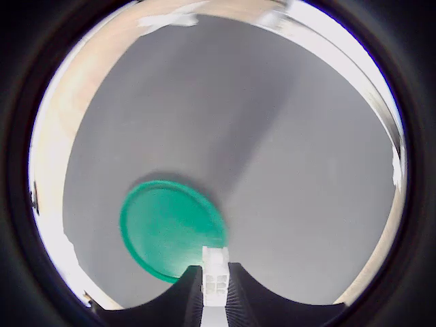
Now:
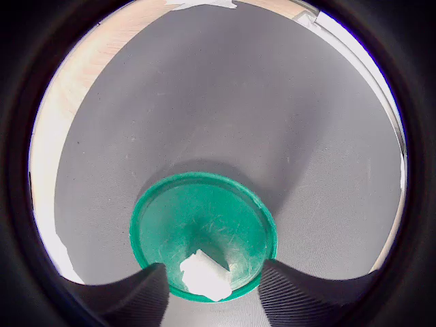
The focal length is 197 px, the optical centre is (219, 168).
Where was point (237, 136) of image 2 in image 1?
[191, 148]
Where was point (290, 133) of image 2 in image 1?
[238, 140]
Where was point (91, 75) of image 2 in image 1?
[83, 101]
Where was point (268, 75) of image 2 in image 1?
[219, 88]
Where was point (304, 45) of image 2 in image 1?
[262, 47]
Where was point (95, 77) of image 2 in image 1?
[86, 103]
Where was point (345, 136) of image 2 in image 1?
[304, 135]
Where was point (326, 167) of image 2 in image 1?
[280, 168]
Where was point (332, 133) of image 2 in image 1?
[286, 133]
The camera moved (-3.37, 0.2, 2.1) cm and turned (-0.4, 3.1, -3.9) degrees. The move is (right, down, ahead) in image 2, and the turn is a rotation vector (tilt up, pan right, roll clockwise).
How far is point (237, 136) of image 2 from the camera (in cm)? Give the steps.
Same point in image 1: (191, 148)
Lens distortion: small
With the camera's turn undone = (191, 148) rotated by (0.4, -3.1, 3.9) degrees = (182, 144)
Disparity in x = 182 - 237 = -55 px
Pixels from centre = 182 - 219 = -37 px
Depth = (focal length × move right - pixels from centre × move ahead) / disparity = (197 × (-3.37) - (-37) × 2.1) / (-55) = (-663.89 - (-77.7)) / (-55) = -586.19 / (-55) = 10.7 cm
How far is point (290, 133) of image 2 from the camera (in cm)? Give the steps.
Same point in image 1: (238, 140)
Lens distortion: too large to triangulate
Estimated depth ≈ 10.2 cm
